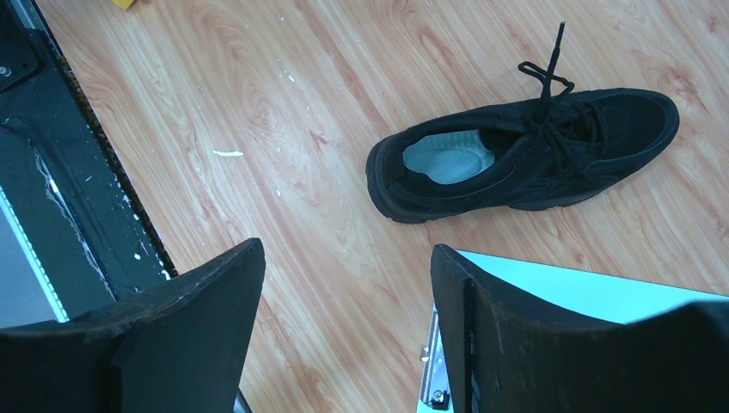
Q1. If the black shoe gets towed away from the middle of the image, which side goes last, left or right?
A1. left

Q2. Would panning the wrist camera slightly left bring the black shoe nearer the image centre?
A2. no

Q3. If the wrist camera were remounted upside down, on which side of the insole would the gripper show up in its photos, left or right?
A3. right

